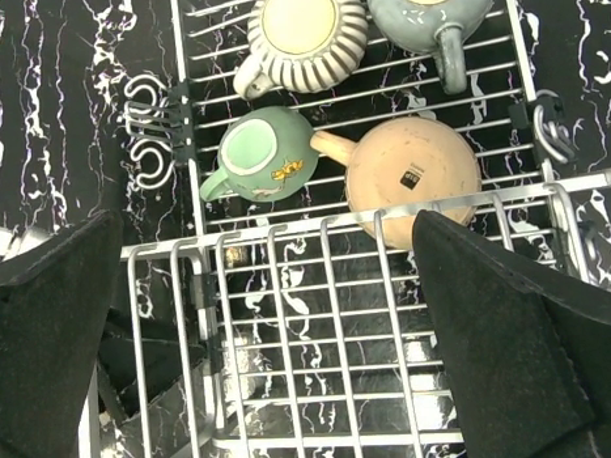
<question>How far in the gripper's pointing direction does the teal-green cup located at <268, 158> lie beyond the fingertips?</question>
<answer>18.7 centimetres</answer>
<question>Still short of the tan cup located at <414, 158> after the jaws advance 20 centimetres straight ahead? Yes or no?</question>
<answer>No</answer>
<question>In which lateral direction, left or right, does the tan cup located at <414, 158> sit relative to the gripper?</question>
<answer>Right</answer>
